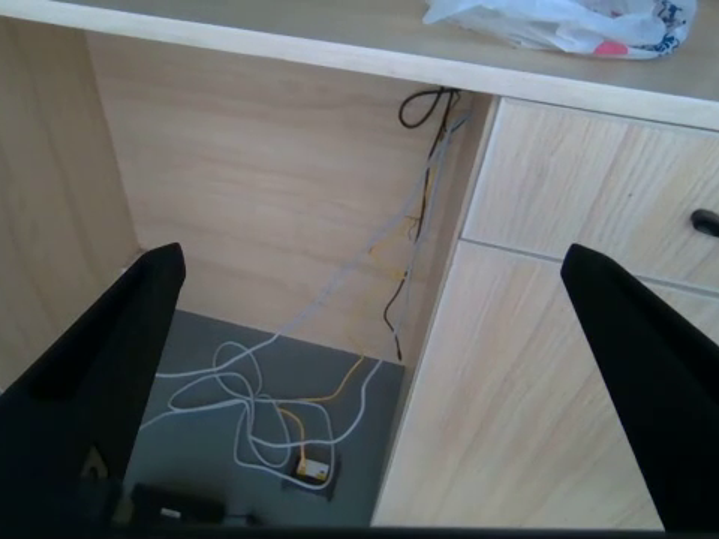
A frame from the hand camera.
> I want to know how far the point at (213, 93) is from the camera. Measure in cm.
94.2 cm
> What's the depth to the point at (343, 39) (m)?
0.353 m
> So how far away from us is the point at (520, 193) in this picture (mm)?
384 mm
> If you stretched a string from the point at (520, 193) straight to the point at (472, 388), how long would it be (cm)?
24.9 cm
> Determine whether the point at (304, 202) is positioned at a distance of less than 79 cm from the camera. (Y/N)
N
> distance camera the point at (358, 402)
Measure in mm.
1204 mm
